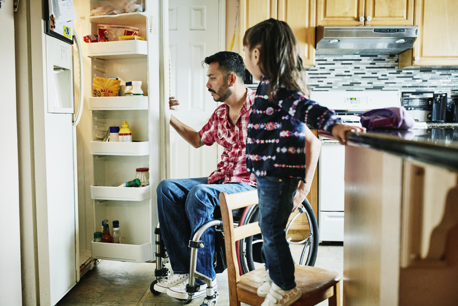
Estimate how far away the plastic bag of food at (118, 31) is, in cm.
210.9
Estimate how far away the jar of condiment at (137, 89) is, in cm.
207.6
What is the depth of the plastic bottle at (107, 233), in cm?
218.2
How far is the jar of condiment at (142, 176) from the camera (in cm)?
214.3
